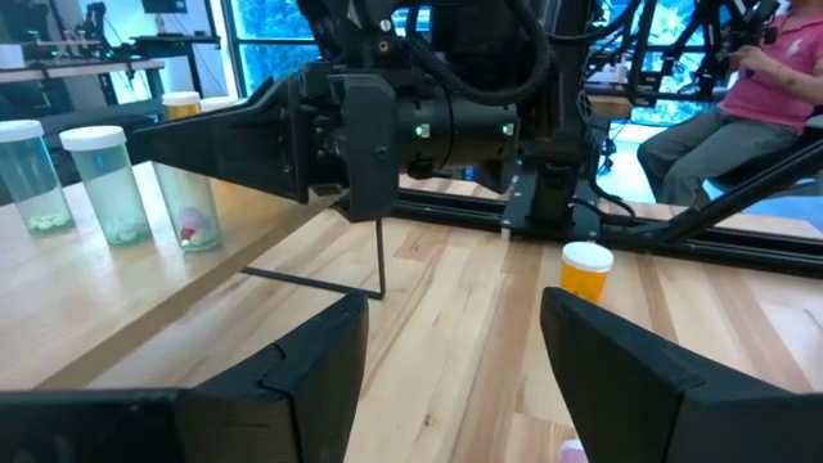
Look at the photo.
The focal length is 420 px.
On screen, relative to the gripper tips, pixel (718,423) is lower.
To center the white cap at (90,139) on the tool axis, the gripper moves 6.9 in left and 1.2 in up.
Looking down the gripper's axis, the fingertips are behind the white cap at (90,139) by 4.5 in.
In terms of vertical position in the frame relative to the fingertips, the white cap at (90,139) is further up.
